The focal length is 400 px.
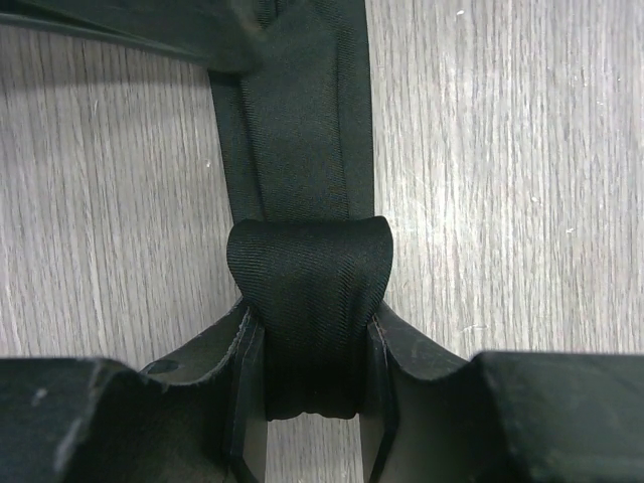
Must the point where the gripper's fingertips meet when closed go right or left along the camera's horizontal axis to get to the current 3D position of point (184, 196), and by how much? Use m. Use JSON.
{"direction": "left", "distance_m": 0.051}

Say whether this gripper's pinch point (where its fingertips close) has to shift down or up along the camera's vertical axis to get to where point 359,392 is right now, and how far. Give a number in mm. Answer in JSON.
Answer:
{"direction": "down", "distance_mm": 28}

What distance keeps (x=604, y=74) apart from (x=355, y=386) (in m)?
0.146

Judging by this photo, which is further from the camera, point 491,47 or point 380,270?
point 491,47

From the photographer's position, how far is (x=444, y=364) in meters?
0.073

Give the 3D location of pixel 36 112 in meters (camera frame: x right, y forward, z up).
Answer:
(-0.112, 0.152, 0.051)

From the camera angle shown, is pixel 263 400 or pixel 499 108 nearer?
pixel 263 400

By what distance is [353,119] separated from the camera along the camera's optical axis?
0.149m

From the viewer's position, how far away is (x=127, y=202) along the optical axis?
0.506 feet

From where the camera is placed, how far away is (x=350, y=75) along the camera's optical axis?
0.148m

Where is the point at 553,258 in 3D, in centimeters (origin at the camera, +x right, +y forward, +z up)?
(8.9, 15.2, -0.6)

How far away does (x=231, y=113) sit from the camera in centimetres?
14.9

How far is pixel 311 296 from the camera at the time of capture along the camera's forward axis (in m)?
0.116

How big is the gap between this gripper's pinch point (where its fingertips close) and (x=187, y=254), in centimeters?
5.2

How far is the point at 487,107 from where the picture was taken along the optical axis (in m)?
0.148

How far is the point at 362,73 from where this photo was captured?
148 mm

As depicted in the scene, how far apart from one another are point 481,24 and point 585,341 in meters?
0.128

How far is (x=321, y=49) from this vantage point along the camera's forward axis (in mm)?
145

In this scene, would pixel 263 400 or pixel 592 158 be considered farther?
pixel 592 158

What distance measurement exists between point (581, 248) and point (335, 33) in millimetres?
124

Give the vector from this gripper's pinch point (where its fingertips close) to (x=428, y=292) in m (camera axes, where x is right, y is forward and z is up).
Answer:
(0.044, 0.005, -0.001)

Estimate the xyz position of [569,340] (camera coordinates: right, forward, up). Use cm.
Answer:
(9.7, 15.4, -3.8)

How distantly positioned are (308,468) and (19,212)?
15.5 centimetres

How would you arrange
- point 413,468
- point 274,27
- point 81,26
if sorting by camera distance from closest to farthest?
point 413,468 → point 81,26 → point 274,27

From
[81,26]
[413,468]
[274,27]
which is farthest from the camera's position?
[274,27]

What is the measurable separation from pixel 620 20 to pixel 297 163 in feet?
0.429
